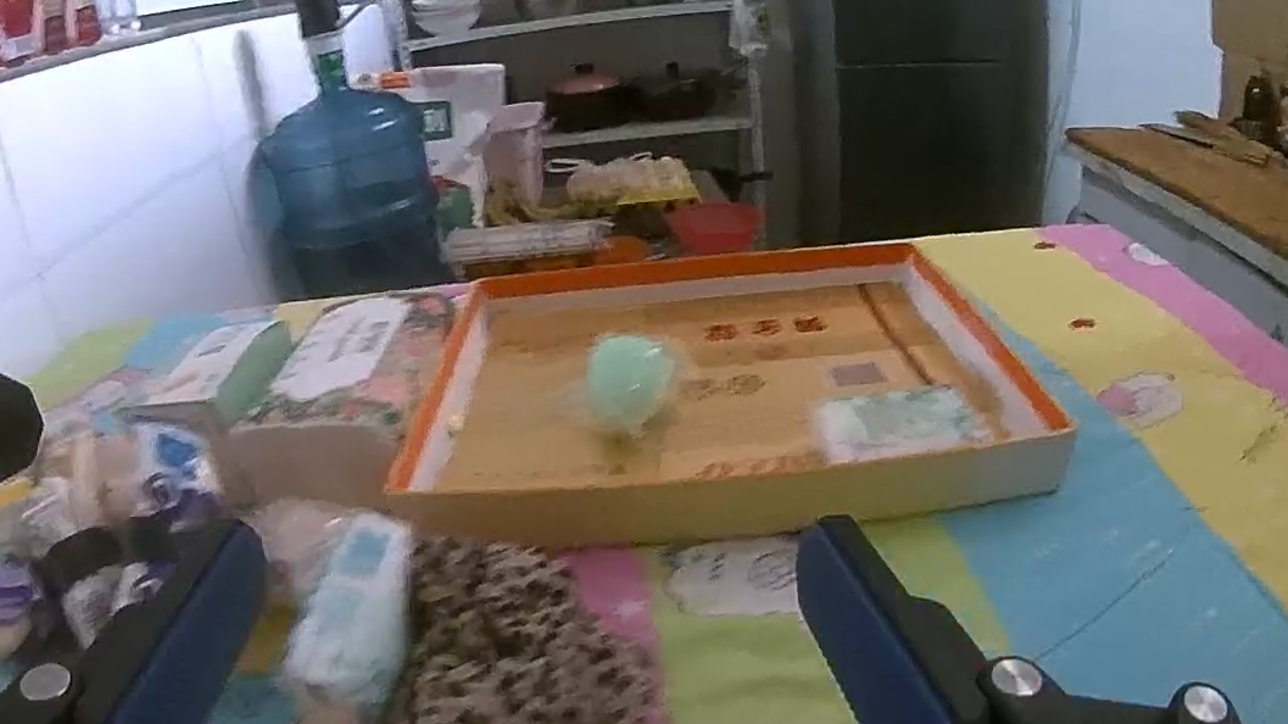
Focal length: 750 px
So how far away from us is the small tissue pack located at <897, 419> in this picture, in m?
About 0.30 meters.
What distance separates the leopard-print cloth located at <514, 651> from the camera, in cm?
About 23 centimeters.
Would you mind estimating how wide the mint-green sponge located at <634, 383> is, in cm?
About 4 centimeters.
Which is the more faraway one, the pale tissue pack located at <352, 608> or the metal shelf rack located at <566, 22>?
The metal shelf rack.
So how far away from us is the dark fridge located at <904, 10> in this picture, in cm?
About 171 centimeters.
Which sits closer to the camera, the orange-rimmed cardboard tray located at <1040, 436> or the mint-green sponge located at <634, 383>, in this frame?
The orange-rimmed cardboard tray.
